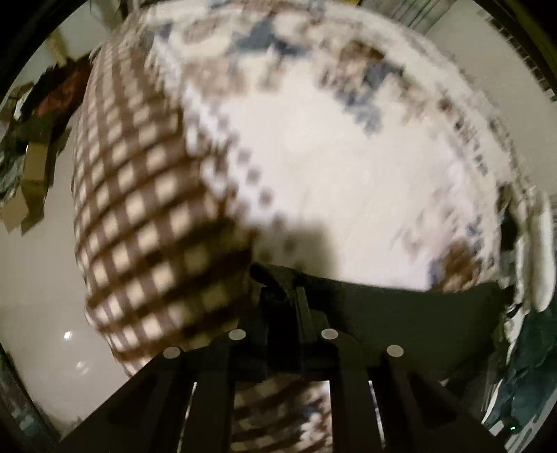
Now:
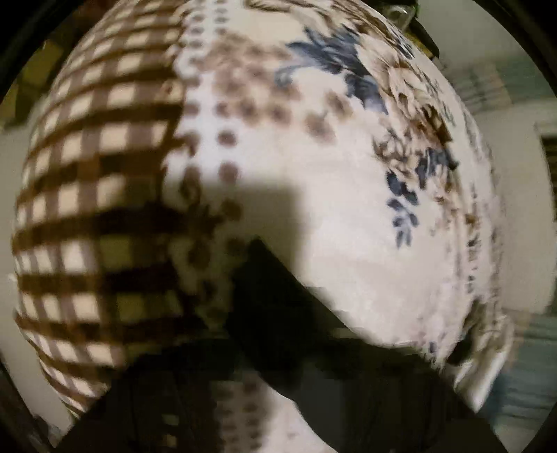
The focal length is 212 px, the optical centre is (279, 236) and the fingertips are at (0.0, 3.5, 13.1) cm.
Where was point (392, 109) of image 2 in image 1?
[320, 52]
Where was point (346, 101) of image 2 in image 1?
[281, 60]
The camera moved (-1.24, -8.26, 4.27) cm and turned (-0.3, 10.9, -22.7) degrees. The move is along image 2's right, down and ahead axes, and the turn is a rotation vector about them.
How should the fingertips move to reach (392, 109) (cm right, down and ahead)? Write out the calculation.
In image 1: (320, 52)
Lens distortion: too large to triangulate
Estimated depth ≈ 18.2 cm
Right of the camera ≈ 12.8 cm
Down from the camera ≈ -14.2 cm
Offset = (right, down, depth) - fingertips = (12.8, -14.2, 18.2) - (0.0, 3.5, 13.1) = (12.8, -17.7, 5.1) cm
Between the fingers? no
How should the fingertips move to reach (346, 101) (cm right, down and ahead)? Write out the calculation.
In image 1: (281, 60)
Lens distortion: too large to triangulate
Estimated depth ≈ 15.7 cm
Right of the camera ≈ 6.2 cm
Down from the camera ≈ -12.3 cm
Offset = (right, down, depth) - fingertips = (6.2, -12.3, 15.7) - (0.0, 3.5, 13.1) = (6.2, -15.8, 2.6) cm
Between the fingers? no
